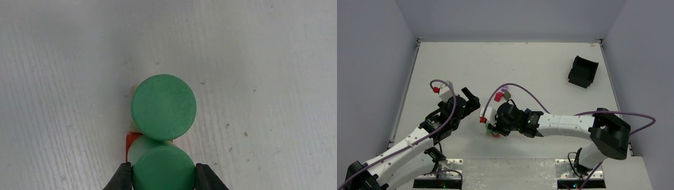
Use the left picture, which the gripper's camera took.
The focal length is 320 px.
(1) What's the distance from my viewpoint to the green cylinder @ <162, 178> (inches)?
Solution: About 5.4 inches.
